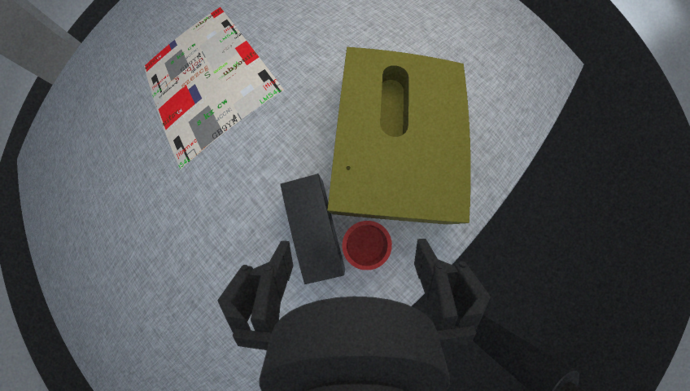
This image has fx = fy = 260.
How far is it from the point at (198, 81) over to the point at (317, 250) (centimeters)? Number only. 36.2
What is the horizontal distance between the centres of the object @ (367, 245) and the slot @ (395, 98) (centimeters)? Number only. 17.3
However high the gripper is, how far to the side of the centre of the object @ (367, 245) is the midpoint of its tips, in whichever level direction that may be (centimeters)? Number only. 1.7
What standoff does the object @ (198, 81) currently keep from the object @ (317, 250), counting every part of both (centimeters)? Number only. 13.8
